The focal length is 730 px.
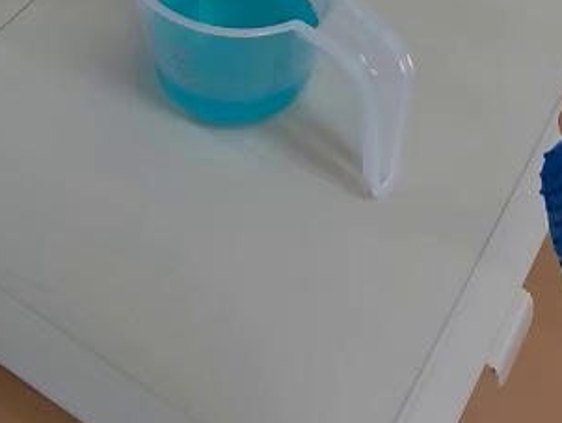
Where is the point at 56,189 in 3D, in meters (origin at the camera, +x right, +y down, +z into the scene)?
(-0.097, -0.010, 0.321)

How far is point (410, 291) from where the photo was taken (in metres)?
0.311

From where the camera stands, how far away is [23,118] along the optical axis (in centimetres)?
33.3

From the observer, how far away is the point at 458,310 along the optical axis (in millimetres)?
309

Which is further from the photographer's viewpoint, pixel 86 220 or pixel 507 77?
pixel 507 77

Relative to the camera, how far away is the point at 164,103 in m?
0.340

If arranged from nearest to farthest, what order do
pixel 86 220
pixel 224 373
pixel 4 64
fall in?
pixel 224 373 → pixel 86 220 → pixel 4 64

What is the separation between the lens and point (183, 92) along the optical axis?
12.68 inches

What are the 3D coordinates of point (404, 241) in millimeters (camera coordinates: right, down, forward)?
(54, 13, 320)

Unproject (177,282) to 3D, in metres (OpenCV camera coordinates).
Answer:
(-0.042, 0.029, 0.307)

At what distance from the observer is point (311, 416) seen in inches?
11.38

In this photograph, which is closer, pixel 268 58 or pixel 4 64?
pixel 268 58

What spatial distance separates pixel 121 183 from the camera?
0.324 meters

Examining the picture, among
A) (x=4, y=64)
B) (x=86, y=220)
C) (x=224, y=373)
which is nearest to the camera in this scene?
(x=224, y=373)

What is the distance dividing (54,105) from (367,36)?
0.153 meters

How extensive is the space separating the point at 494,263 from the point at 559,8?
0.510 ft

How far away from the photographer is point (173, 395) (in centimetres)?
28.9

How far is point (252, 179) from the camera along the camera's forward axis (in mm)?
327

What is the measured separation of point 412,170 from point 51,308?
6.54 inches

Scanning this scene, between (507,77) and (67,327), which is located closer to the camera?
(67,327)

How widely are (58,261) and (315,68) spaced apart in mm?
147

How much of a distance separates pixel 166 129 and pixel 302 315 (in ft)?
0.345

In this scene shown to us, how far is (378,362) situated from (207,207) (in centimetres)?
9.7
